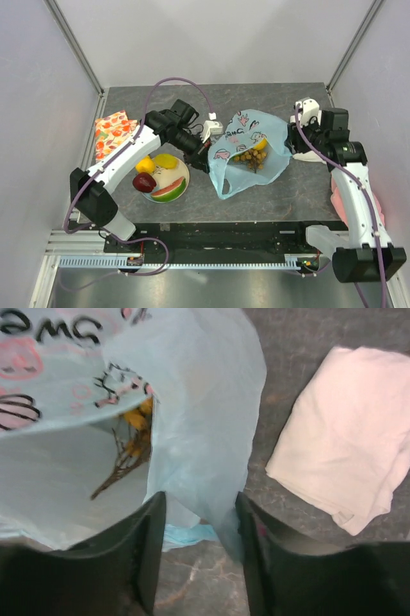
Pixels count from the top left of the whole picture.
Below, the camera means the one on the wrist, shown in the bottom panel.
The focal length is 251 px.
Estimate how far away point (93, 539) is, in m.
0.080
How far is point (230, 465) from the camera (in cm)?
15.4
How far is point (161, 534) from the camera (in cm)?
13.0
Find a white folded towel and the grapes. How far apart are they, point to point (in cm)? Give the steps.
White folded towel: at (340, 430), depth: about 35.1 cm
Grapes: at (131, 446), depth: about 37.4 cm
Difference across the image: about 30.2 cm
Depth difference = 37.4 - 35.1 = 2.3 cm
Distance = sqrt(difference across the image^2 + depth difference^2) = sqrt(30.2^2 + 2.3^2) = 30.3 cm
